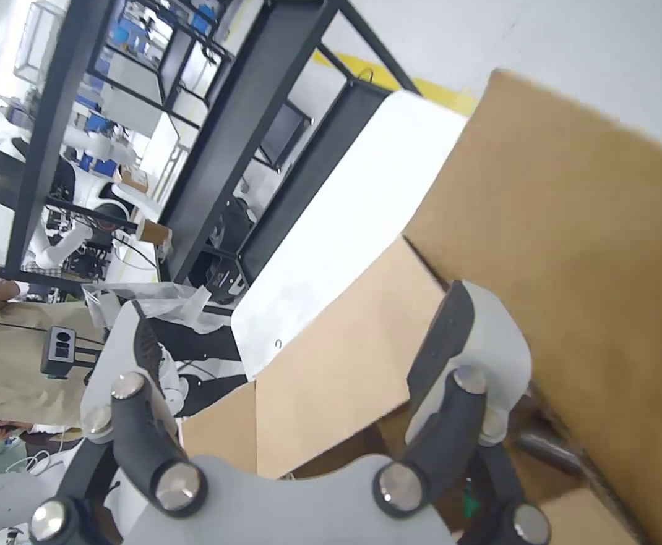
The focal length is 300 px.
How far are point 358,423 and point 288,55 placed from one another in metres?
0.703

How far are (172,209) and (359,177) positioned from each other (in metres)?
0.720

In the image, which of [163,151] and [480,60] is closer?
[480,60]

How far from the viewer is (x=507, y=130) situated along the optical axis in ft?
0.562

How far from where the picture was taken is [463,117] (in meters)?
0.424

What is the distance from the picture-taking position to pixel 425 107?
0.471 m

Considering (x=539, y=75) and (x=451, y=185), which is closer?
(x=451, y=185)

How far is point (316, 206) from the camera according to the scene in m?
0.597

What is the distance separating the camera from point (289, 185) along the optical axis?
1121 mm

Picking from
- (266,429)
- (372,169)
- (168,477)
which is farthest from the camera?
(372,169)

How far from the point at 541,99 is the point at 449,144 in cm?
29.3

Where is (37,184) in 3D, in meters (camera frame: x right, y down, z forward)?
(-0.545, -0.161, 0.486)

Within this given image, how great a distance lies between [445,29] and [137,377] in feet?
5.439

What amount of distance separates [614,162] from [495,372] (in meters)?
0.121

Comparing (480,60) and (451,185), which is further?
(480,60)

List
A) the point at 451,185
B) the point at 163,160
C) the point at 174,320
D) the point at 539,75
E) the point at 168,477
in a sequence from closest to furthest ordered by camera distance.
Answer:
1. the point at 168,477
2. the point at 451,185
3. the point at 174,320
4. the point at 539,75
5. the point at 163,160

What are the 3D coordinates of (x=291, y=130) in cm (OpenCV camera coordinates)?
(-24.8, -80.5, 174.2)

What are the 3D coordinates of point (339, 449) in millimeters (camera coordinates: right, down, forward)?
(6, 209, 344)

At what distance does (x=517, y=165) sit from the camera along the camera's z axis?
16.9 centimetres

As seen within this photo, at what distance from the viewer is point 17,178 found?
3.555ft

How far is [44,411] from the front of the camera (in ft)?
2.223

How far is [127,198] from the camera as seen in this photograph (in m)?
1.366

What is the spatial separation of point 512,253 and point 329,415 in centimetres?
17.4
